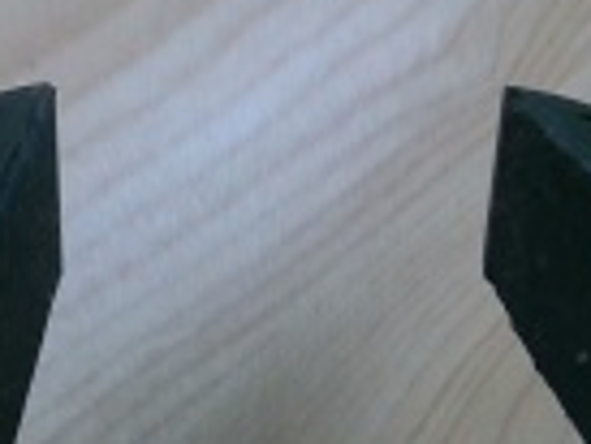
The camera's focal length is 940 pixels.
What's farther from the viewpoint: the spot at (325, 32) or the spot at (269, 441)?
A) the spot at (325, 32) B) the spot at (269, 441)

A

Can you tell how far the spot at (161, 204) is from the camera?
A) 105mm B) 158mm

B

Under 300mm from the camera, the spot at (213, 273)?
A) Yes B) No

A

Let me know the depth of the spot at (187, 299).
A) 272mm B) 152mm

B

